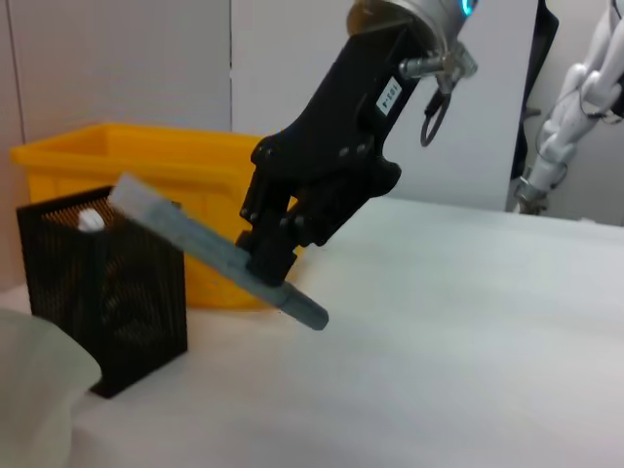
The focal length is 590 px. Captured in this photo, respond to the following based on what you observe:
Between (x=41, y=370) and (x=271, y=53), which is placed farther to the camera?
(x=271, y=53)

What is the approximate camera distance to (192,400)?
0.375 meters

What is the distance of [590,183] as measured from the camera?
7.887ft

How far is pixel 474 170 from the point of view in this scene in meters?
0.814

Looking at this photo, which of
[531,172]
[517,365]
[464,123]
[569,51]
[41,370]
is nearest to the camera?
[41,370]

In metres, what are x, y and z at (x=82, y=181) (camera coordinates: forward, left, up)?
(0.465, 0.174, 0.042)

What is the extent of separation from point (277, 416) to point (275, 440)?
2.1cm

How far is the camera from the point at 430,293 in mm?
534

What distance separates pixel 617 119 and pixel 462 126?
5.633 ft

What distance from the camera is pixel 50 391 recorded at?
1.025 ft

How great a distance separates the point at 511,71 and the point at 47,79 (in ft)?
1.801

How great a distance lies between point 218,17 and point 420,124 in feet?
1.007

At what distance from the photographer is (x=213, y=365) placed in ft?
1.354

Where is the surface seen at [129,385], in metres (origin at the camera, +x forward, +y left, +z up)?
(0.385, 0.113, -0.096)

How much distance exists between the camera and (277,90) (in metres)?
0.846

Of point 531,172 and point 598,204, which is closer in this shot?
point 531,172

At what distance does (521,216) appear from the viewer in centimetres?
76.0

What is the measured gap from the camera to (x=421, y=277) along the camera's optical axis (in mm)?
569

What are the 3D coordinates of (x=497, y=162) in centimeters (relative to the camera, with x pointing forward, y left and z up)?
(80.3, -25.8, 10.0)

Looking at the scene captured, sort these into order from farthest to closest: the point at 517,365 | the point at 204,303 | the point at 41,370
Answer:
1. the point at 204,303
2. the point at 517,365
3. the point at 41,370

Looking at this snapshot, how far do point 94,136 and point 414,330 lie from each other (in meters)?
0.344

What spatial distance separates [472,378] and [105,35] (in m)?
0.459

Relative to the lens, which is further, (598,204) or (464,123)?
(598,204)
